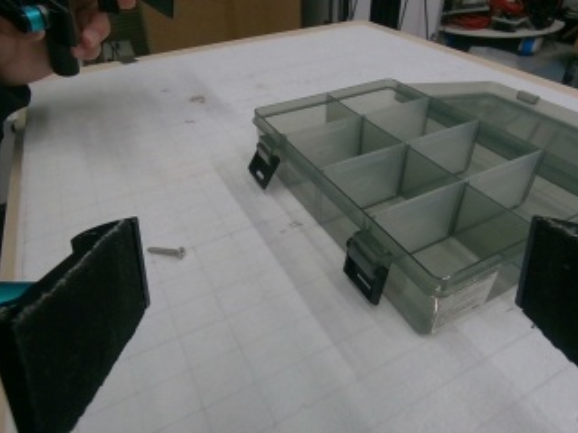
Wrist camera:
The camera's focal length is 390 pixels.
viewer distance to the box at <385, 179>:
254 mm.
camera-to-surface at <457, 172> distance:
286 mm.
the surface at <521, 392> depth estimate:
160 mm.
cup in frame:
No.
